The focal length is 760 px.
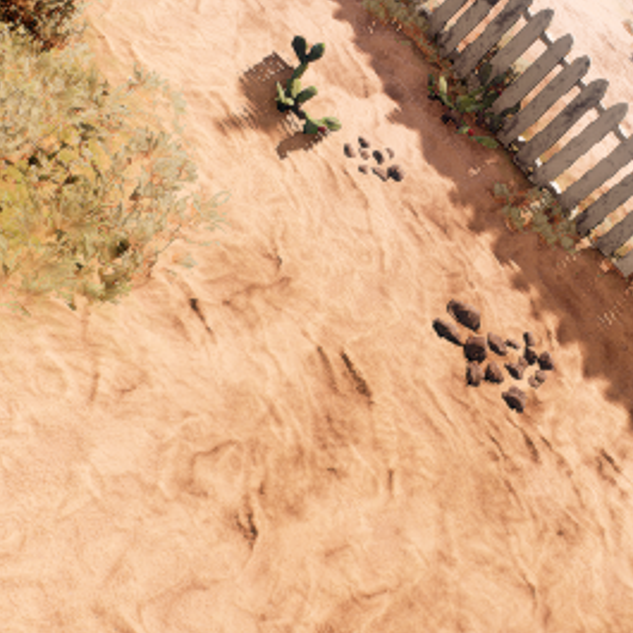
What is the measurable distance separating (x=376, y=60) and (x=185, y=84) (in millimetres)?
2074

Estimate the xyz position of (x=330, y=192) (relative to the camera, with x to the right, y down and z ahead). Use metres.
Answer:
(0.11, -0.76, 4.56)

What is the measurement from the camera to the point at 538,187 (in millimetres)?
6164

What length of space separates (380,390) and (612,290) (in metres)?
2.71

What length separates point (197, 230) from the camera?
3622mm

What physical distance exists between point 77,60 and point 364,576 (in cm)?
274

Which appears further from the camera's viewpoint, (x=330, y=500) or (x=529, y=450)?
(x=529, y=450)

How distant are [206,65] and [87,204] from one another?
1598 millimetres

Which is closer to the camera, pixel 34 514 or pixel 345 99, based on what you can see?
pixel 34 514

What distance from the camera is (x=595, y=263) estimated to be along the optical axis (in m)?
5.82

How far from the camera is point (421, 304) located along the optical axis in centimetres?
449

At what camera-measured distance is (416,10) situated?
6.59 m

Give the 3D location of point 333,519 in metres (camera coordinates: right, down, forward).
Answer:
(0.09, 0.82, 3.26)

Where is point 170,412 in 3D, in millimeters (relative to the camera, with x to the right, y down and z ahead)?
(-540, 355, 3144)

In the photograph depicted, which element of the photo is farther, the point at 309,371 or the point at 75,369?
the point at 309,371

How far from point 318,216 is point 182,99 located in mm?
963

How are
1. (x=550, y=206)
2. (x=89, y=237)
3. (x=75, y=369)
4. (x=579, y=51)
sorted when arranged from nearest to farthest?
(x=75, y=369) → (x=89, y=237) → (x=550, y=206) → (x=579, y=51)

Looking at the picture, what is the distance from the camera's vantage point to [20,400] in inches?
111

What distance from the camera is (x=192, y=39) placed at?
14.7 ft

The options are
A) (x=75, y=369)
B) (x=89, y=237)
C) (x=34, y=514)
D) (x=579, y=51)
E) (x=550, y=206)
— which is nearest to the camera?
(x=34, y=514)

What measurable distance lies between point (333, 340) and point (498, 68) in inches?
138

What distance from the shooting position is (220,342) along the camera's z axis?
3445mm

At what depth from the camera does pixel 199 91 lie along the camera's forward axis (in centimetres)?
430
